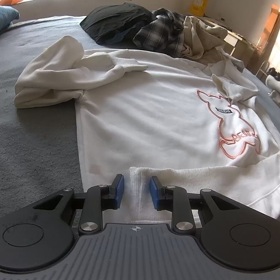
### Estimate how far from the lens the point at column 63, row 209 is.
~7.0 centimeters

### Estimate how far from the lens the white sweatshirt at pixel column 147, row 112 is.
~22.9 centimeters

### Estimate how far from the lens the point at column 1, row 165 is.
~12.9 centimeters

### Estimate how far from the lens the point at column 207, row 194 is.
~9.2 centimeters

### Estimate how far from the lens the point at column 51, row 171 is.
~14.6 centimeters

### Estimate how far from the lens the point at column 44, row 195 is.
~12.9 centimeters

